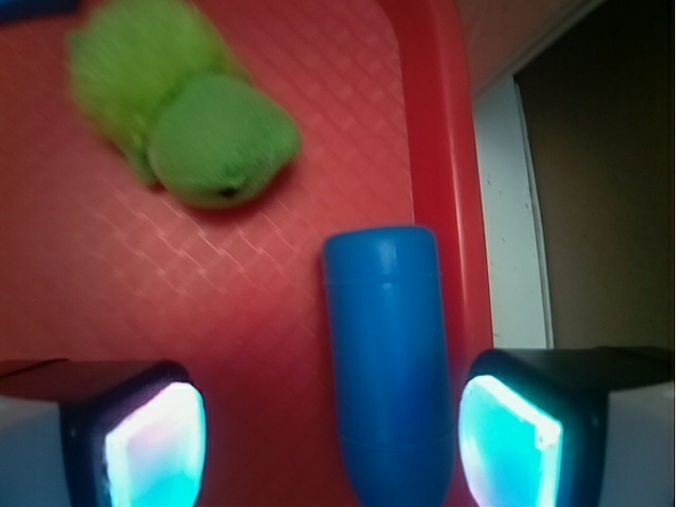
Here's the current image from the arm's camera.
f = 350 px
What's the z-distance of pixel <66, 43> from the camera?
Pixel <66, 43> sits 104 mm from the camera.
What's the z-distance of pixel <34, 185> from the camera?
Pixel <34, 185> sits 101 mm from the camera.
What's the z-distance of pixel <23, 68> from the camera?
Pixel <23, 68> sits 101 mm from the camera.
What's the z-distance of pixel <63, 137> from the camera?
Pixel <63, 137> sits 103 mm from the camera.
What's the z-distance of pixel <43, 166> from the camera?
Pixel <43, 166> sits 102 mm from the camera.
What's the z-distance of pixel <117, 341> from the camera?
Pixel <117, 341> sits 103 mm from the camera.
